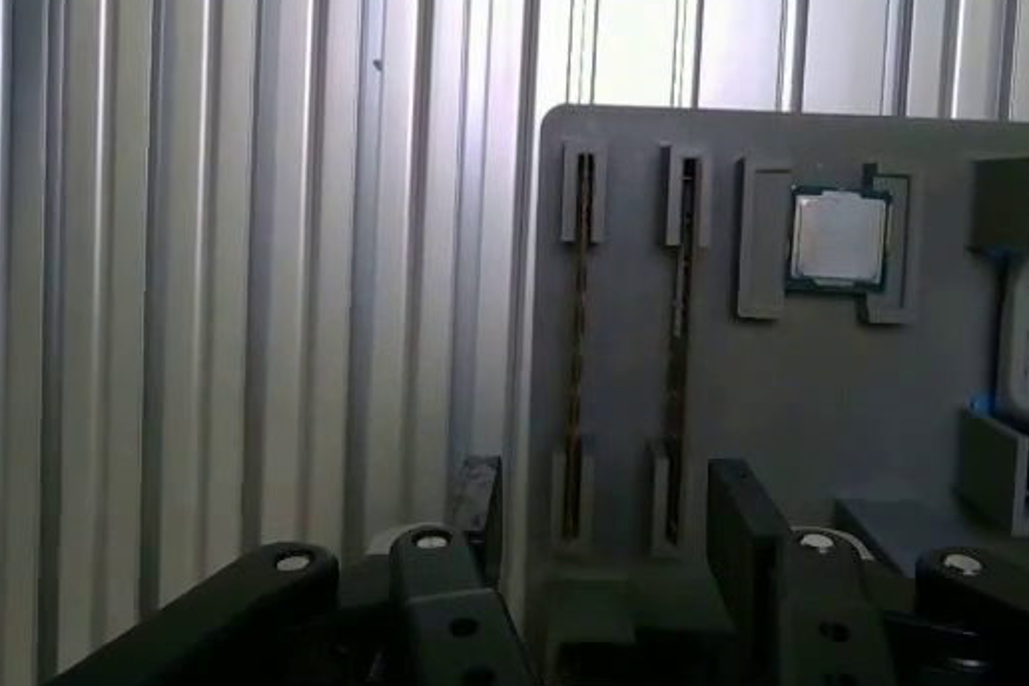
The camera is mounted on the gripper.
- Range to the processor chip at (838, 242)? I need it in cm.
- Close to 27.8 cm.
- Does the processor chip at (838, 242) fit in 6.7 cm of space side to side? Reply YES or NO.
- YES
